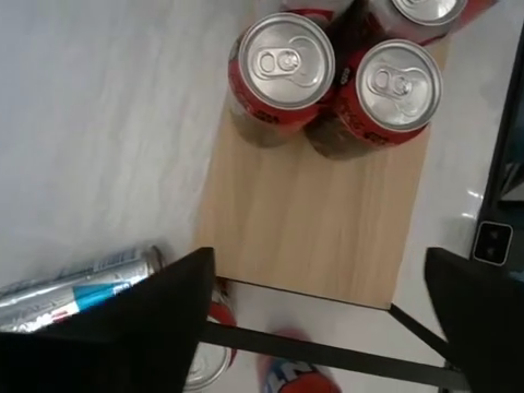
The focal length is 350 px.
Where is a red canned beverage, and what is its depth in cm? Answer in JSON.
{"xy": [418, 21], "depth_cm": 20.8}
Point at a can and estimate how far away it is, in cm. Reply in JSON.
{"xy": [27, 305], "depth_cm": 28.2}
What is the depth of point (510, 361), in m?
0.071
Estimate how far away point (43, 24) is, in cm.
32.8
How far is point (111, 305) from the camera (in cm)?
6.8
